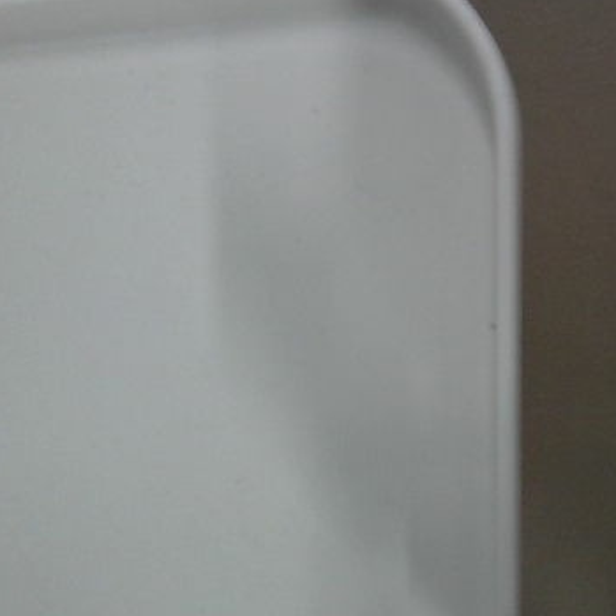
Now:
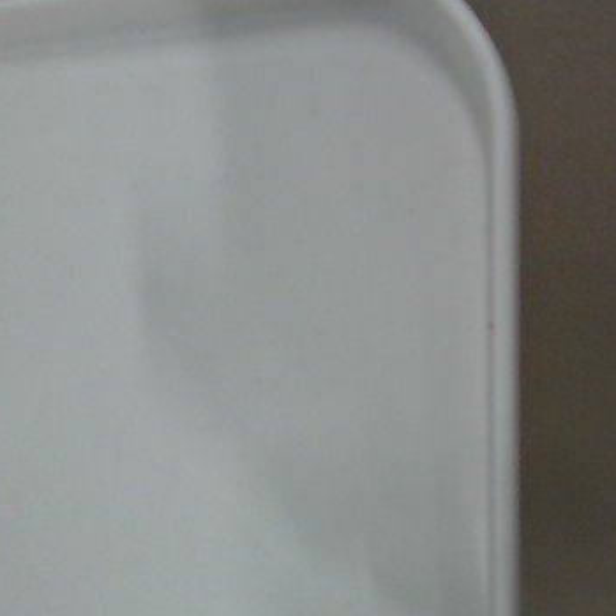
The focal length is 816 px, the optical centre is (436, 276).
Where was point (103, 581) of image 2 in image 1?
out of view
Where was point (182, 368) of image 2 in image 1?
out of view
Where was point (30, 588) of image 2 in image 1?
out of view
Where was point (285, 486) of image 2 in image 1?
out of view
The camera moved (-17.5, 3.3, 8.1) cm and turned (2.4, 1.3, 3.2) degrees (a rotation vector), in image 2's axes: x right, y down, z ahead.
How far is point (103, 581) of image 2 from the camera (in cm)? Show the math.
Same point in image 1: out of view, so can't triangulate
Estimated depth ≈ 22.4 cm
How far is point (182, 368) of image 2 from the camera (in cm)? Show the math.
Same point in image 1: out of view, so can't triangulate
Estimated depth ≈ 21.6 cm
